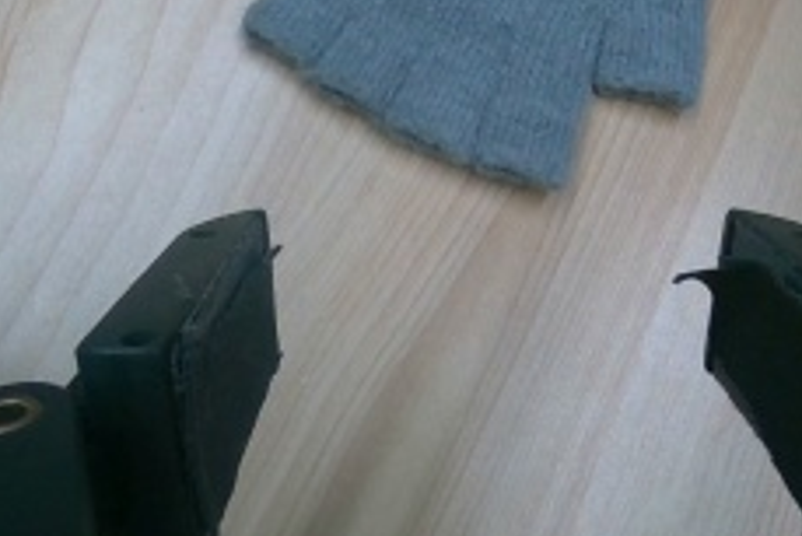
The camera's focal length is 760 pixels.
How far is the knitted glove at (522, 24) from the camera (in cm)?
21.0
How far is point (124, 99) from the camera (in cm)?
19.0
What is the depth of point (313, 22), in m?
0.200
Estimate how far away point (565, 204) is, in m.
0.197
